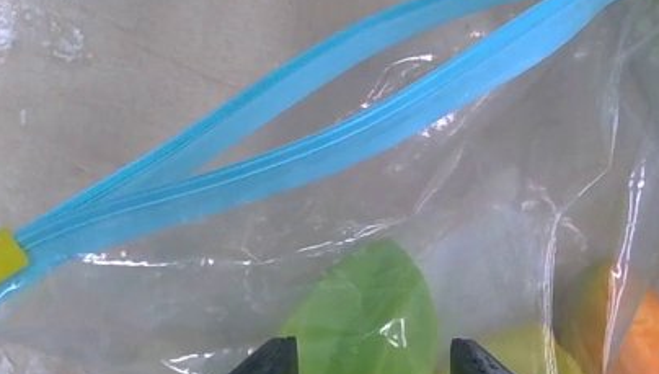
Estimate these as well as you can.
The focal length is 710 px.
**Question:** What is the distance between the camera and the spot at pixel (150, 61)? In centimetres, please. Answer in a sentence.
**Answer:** The camera is separated from the spot at pixel (150, 61) by 27.2 centimetres.

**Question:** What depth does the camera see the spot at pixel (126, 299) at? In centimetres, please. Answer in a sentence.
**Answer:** The range from the camera to the spot at pixel (126, 299) is 26.2 centimetres.

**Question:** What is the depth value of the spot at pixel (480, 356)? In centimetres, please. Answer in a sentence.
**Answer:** From the lens, the spot at pixel (480, 356) is about 12.4 centimetres away.

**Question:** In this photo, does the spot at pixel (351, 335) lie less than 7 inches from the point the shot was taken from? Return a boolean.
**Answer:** false

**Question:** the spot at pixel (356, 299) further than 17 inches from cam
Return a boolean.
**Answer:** false

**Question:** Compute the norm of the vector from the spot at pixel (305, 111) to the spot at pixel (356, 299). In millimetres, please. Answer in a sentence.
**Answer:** The distance of the spot at pixel (305, 111) from the spot at pixel (356, 299) is about 79 millimetres.

